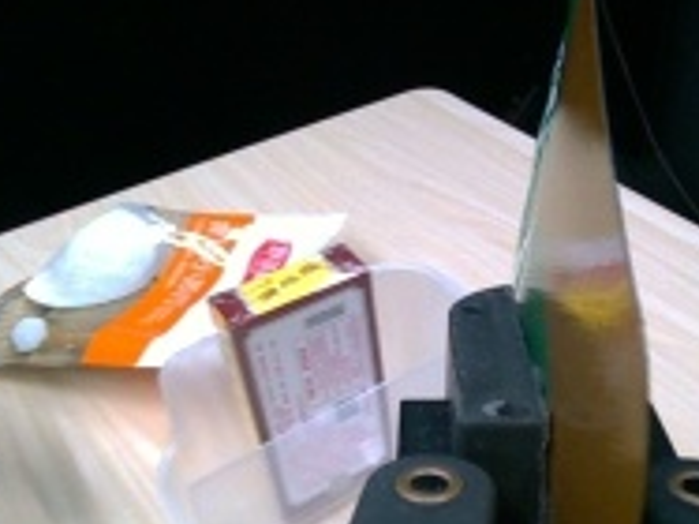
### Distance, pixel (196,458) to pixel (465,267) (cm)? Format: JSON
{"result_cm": 22.9}

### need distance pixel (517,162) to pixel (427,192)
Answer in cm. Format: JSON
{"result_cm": 8.0}

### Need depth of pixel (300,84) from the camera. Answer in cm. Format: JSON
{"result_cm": 114.9}

